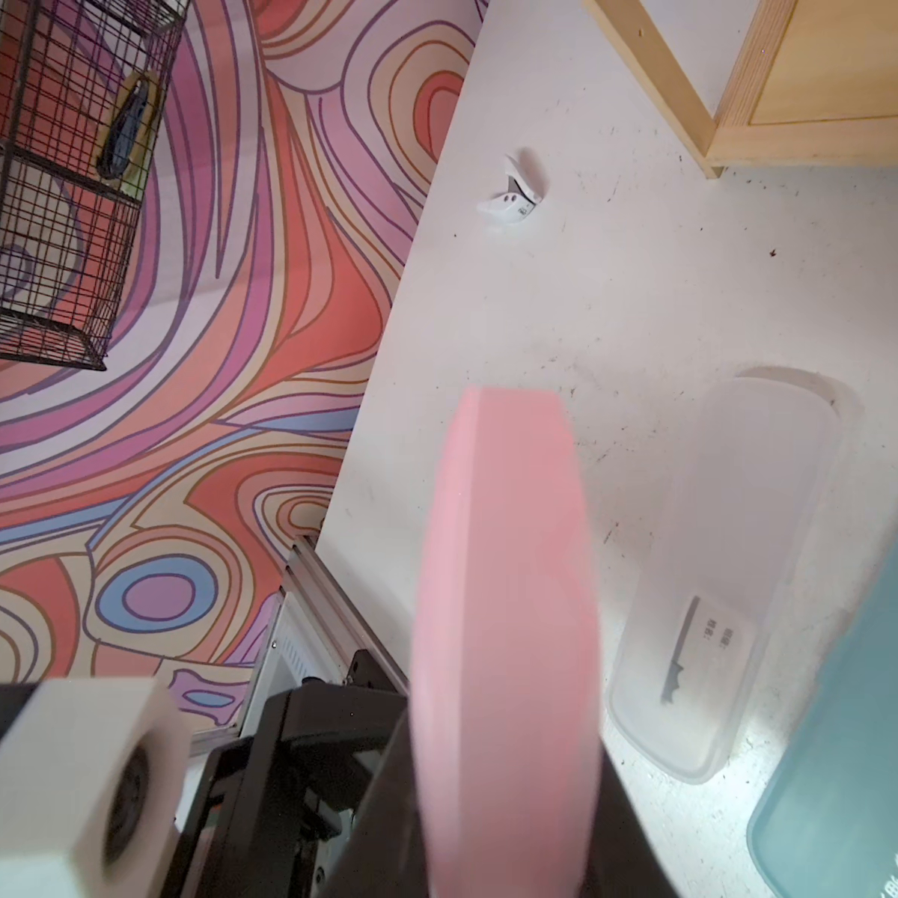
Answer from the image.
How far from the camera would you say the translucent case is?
296 mm
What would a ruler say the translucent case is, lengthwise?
218 mm
